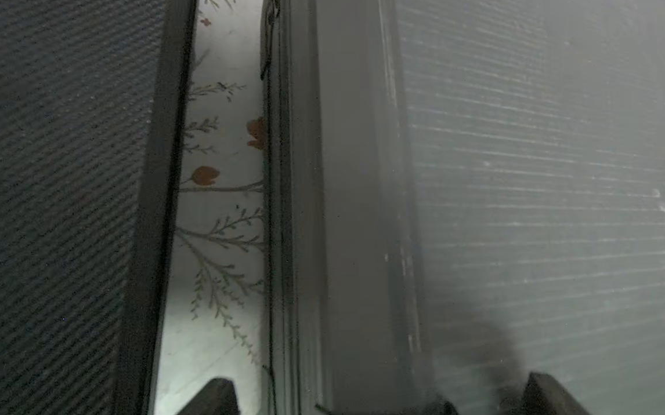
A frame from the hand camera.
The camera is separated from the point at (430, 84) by 10 cm.
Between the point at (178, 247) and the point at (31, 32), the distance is 8 cm.
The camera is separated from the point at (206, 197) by 17 cm.
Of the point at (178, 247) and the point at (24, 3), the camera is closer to the point at (24, 3).
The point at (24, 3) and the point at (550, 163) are 16 cm apart.
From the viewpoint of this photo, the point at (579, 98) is 12 cm away.
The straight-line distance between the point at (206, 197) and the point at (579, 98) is 15 cm.
